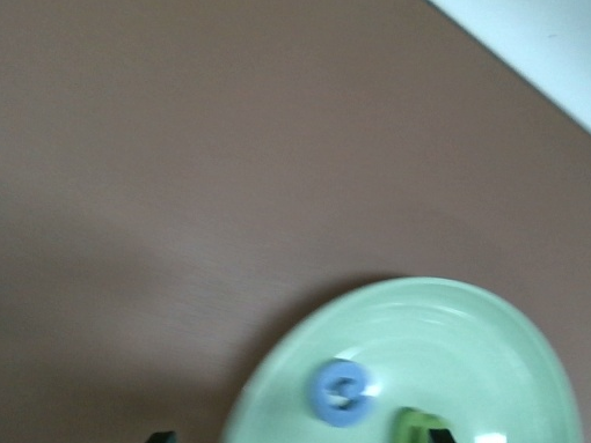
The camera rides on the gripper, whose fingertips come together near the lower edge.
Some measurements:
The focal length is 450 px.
* **gripper advance to level with the blue round letter at (341, 392):** 1.8 in.
* **gripper advance to level with the green letter at (417, 433):** 2.3 in.
* **gripper advance to level with the mint plate at (515, 345):** 3.0 in.
* **lateral gap from the gripper to the mint plate at (515, 345):** 4.3 in right.
* **the blue round letter at (341, 392) left-right relation to gripper:** Right.
